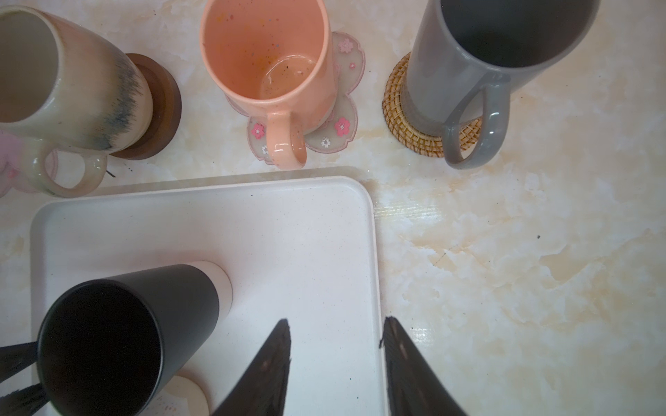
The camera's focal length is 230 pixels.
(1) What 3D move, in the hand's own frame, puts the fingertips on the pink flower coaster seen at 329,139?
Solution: The TCP reaches the pink flower coaster seen at 329,139 after a tool-frame translation of 0.003 meters left, 0.030 meters up and 0.184 meters forward.
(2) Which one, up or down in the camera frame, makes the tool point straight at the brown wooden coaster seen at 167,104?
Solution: Needs to go up.
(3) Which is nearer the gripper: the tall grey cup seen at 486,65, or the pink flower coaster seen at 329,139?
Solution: Closer one's the tall grey cup.
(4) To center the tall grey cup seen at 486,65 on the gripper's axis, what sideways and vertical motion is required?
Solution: The alignment correction needed for the tall grey cup seen at 486,65 in the gripper's own frame is 0.079 meters right and 0.091 meters up.
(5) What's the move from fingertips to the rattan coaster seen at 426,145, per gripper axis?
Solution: 0.094 meters right, 0.028 meters up and 0.168 meters forward from the fingertips.
